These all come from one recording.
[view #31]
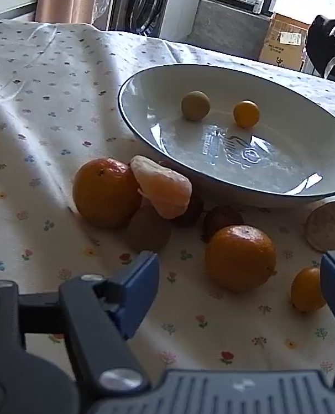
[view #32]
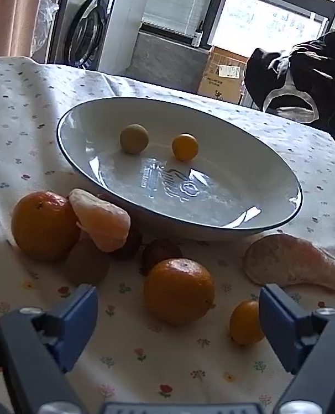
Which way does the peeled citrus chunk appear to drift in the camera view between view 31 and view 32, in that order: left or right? Left
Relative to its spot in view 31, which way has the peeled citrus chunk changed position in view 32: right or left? Left
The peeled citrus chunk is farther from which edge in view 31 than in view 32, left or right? Left
